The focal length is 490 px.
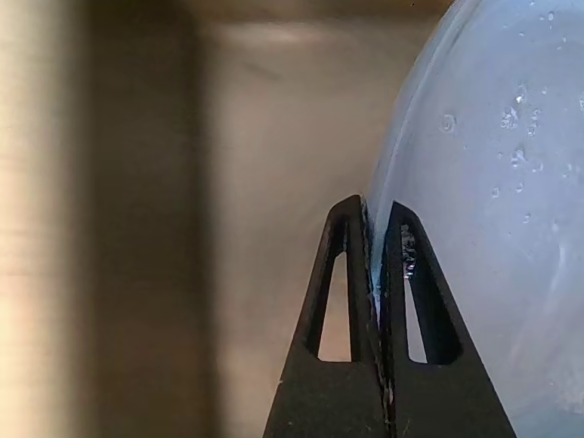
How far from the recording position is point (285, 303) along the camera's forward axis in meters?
0.356

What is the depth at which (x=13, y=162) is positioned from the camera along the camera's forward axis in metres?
0.158

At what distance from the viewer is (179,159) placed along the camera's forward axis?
0.301m

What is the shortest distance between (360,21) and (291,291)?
20.2 centimetres

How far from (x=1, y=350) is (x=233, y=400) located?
220mm

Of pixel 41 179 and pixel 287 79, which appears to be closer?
pixel 41 179

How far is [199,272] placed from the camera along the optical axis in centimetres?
32.6

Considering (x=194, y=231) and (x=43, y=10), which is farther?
(x=194, y=231)

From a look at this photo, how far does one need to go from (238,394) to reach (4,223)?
236mm

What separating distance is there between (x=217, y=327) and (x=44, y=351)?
18.6 cm

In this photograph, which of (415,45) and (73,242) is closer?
(73,242)

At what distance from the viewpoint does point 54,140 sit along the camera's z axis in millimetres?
169

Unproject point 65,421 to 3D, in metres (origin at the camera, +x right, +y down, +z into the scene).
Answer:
(-0.075, 0.067, 0.164)

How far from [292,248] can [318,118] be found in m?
0.098

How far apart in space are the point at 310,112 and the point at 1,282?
9.85 inches

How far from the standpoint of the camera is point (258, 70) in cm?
35.8

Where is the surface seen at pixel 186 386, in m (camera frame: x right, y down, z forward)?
(-0.063, 0.100, 0.292)

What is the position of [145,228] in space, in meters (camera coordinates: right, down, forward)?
(-0.071, 0.005, 0.243)

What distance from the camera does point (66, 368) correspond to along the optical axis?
167mm

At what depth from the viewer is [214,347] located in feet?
1.121

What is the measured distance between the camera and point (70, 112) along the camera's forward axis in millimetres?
175
